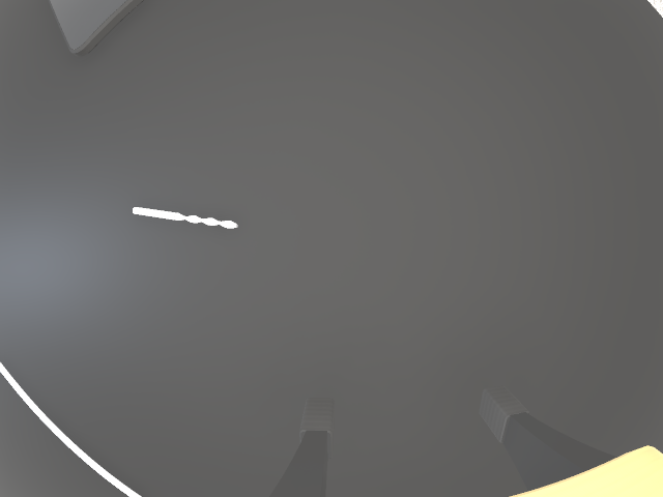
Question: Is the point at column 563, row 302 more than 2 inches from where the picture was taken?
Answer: yes

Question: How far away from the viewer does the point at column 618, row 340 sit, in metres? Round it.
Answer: around 0.12 metres

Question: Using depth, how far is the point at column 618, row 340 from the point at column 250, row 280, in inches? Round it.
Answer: around 7 inches

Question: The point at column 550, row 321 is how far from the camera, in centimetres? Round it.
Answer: around 12 centimetres

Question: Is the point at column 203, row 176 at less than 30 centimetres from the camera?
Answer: yes

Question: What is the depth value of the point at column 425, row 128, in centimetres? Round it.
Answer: around 12 centimetres

